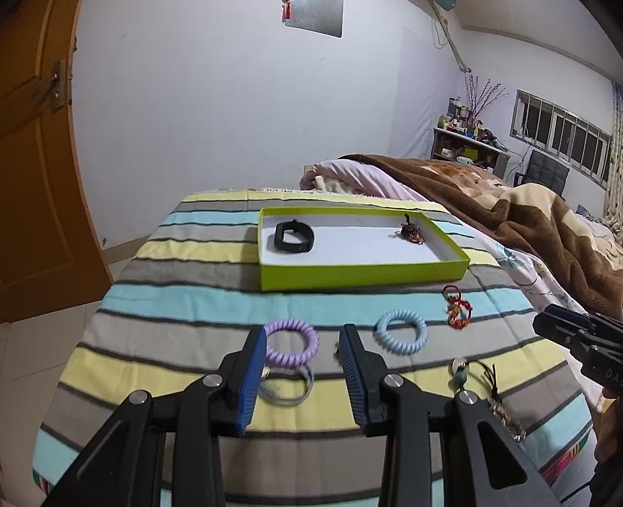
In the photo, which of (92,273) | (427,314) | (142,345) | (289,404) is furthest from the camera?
(92,273)

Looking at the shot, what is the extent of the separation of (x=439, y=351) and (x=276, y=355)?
15.7 centimetres

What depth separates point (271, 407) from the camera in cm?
16.2

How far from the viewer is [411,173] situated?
743 millimetres

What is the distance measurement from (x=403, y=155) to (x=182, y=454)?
2.301 meters

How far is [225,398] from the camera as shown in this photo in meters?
0.069

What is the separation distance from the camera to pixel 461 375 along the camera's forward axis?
0.180 meters

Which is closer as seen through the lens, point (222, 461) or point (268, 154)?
point (222, 461)

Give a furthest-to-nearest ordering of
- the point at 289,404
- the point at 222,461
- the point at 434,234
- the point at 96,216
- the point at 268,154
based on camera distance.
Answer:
1. the point at 268,154
2. the point at 96,216
3. the point at 434,234
4. the point at 289,404
5. the point at 222,461

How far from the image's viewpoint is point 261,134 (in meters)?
1.250

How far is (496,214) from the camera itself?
2.107ft

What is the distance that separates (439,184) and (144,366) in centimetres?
84.5

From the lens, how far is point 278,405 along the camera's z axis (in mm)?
164

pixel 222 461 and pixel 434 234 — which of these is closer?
pixel 222 461

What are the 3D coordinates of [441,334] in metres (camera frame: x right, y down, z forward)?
(0.139, 0.083, 0.234)

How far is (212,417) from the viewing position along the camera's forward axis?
60 millimetres

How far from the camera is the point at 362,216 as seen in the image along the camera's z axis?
407 mm

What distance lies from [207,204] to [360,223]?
28.1 centimetres

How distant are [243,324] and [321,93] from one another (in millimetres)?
1482

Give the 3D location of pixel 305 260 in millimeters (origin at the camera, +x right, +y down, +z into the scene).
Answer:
(-7, 9, 318)

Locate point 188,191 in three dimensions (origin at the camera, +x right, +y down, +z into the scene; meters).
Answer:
(-0.629, -0.324, 1.175)

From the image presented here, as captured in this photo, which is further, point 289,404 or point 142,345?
point 142,345

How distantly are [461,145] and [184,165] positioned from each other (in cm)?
242.1
